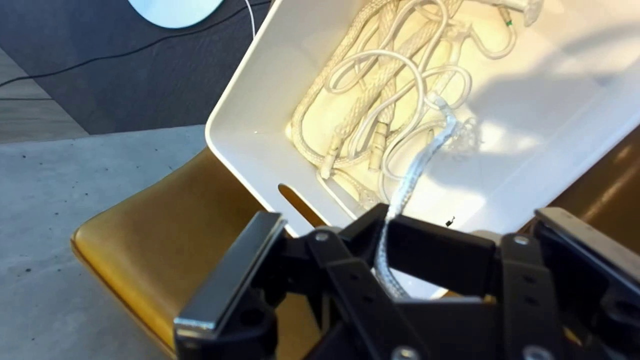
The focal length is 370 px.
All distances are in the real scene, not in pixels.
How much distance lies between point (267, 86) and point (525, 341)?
399 millimetres

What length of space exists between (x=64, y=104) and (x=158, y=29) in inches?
25.23

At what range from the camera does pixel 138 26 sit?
1456 mm

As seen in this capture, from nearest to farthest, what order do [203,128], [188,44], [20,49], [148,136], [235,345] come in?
1. [235,345]
2. [148,136]
3. [203,128]
4. [188,44]
5. [20,49]

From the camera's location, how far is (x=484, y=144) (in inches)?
16.85

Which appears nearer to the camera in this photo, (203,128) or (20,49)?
(203,128)

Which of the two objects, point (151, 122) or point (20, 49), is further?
point (20, 49)

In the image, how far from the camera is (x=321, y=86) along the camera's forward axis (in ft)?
1.640

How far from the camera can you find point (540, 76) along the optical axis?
0.396 meters

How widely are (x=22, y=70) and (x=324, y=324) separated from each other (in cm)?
219.2

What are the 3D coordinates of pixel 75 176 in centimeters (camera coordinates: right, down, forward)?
(-40.2, -0.6, 60.7)

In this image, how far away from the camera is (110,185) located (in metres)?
0.636

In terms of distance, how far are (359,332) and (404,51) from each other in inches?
16.27

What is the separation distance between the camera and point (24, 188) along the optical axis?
53.4 cm

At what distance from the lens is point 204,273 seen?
0.374 meters

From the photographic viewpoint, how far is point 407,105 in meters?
0.452

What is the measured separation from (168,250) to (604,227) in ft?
1.575

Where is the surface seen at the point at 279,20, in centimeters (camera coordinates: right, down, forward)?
(-3.9, -15.9, 36.5)

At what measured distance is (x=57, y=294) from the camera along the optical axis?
452 mm

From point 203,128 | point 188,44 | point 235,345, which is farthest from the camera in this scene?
point 188,44

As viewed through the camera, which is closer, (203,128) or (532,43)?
(532,43)

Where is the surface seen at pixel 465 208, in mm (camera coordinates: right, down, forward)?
(178, 35, 445)

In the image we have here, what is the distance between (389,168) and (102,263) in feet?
1.106
